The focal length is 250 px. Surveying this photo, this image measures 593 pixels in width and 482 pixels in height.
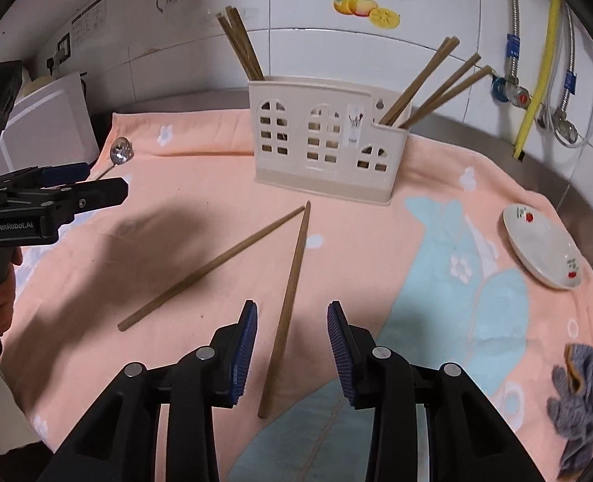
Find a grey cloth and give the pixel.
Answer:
(581, 397)

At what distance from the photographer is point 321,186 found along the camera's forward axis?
30.8 cm

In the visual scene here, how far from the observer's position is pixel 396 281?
0.219m

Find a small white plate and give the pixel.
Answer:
(541, 250)

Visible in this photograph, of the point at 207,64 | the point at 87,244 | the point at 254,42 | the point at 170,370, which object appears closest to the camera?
the point at 170,370

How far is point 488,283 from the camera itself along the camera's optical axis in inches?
8.46

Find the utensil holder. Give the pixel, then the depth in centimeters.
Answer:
(323, 143), 26.7 centimeters

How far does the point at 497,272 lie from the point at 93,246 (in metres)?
0.511

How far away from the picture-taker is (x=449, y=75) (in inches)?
10.15

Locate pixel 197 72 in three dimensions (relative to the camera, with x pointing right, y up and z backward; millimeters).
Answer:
(-180, 312, -347)

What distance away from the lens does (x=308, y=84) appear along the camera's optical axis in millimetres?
221

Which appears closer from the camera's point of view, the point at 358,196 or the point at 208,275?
the point at 208,275

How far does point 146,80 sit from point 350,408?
618mm

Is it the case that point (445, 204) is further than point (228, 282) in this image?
Yes

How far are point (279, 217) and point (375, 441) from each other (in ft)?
0.825

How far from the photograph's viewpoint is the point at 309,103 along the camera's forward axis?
9.28 inches

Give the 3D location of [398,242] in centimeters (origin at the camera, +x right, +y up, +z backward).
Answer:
(11.4, -0.2, -25.7)

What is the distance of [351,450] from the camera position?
0.114m

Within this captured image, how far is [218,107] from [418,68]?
0.335 m

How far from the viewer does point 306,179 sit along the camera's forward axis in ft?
1.008
